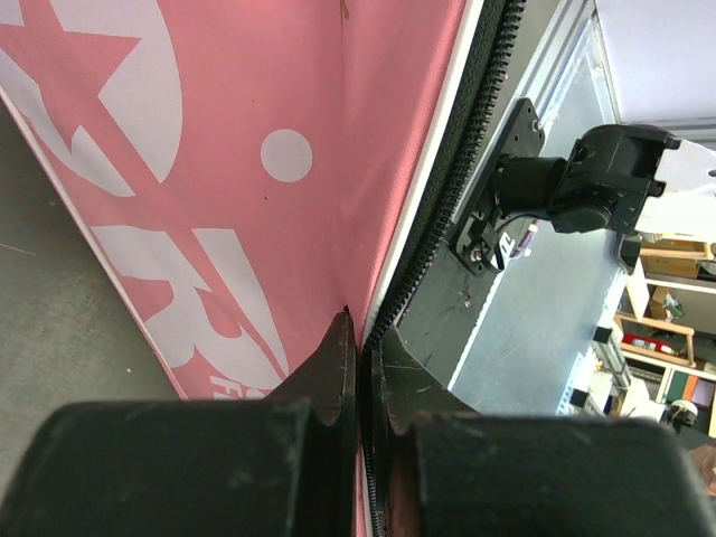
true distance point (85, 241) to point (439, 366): 34.5 centimeters.
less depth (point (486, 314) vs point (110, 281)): Point (110, 281).
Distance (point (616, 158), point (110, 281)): 38.2 centimeters.
